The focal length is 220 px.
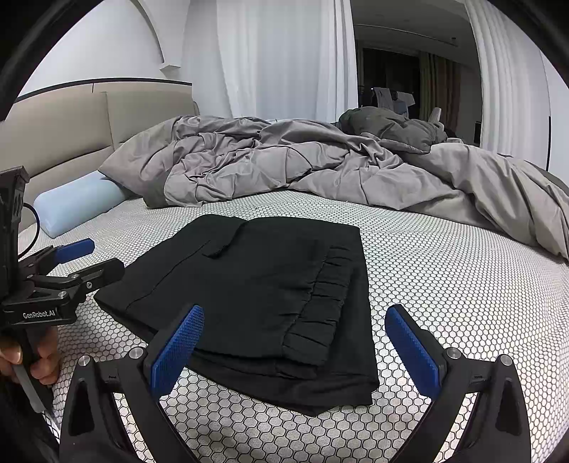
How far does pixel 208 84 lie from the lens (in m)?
1.656

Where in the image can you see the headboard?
(71, 128)

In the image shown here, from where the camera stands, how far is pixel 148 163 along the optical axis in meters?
0.612

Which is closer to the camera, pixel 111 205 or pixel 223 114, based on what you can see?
pixel 111 205

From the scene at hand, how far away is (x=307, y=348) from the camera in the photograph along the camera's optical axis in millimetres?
130

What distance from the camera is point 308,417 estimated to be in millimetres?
110

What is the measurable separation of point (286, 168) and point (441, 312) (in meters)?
0.547

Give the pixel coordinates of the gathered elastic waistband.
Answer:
[320,299]

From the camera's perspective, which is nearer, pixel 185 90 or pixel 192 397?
pixel 192 397

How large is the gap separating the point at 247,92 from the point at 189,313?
85.96 inches

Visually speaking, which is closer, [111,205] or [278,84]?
[111,205]

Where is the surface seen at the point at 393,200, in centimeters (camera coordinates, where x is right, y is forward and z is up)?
(25.4, 51.1, 10.0)

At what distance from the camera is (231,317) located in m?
0.158

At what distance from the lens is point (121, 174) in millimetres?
572

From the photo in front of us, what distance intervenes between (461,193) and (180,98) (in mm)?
2231

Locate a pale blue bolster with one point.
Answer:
(78, 205)

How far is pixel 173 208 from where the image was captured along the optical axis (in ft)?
1.733

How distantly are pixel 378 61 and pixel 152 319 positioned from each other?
4.272m

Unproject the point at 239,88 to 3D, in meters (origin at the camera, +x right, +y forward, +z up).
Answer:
(-0.523, 1.671, 1.447)

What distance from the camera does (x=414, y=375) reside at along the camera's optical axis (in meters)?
0.066
